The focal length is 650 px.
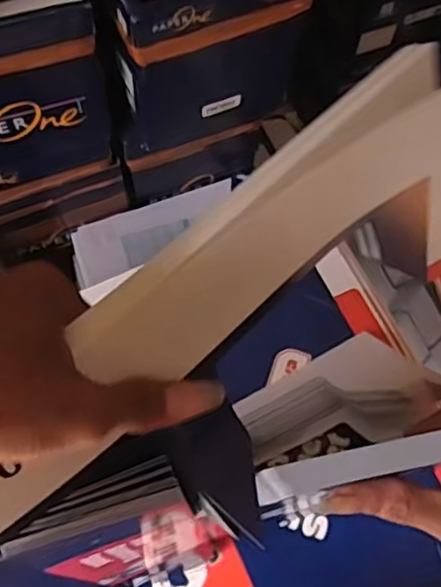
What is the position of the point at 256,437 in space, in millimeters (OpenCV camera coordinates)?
(35, 141, 645)

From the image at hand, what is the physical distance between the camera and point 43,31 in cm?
71.1

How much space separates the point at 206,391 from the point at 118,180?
2.587 ft

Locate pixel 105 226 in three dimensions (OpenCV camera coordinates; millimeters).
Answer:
(-193, -113, 1105)

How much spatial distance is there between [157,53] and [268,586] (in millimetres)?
565

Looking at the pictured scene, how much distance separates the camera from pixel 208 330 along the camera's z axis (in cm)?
28.9

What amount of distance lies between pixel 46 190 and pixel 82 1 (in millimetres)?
346

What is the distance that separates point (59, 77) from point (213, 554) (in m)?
0.559

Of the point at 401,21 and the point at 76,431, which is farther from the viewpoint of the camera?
the point at 401,21

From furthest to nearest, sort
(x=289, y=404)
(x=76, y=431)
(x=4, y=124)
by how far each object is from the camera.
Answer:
(x=4, y=124), (x=289, y=404), (x=76, y=431)

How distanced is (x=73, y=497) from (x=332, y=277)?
46.7 centimetres

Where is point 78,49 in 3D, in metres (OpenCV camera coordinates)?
(-0.162, -0.281, 0.744)

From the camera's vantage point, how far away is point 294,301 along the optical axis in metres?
0.688

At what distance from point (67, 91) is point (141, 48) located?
0.430ft

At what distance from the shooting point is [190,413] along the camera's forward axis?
0.879 ft

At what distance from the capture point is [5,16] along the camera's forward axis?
683 mm

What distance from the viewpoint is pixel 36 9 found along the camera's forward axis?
68.7 cm

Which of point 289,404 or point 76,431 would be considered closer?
point 76,431

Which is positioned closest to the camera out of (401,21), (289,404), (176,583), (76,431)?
(76,431)

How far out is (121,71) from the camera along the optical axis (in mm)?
852

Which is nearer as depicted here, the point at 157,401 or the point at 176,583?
the point at 157,401

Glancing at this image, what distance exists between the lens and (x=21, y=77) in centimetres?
76.2

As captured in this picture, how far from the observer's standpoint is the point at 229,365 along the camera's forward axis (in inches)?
25.99
